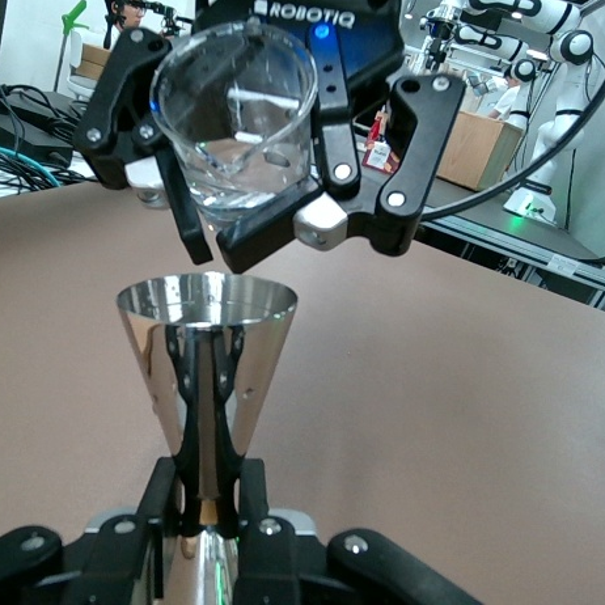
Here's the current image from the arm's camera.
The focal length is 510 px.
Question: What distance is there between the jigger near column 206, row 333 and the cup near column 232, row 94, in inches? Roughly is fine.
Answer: 4 inches

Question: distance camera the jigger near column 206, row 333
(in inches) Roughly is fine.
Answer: 4 inches

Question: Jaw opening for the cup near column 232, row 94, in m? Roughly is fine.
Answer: 0.06 meters

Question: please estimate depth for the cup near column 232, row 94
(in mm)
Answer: 187 millimeters

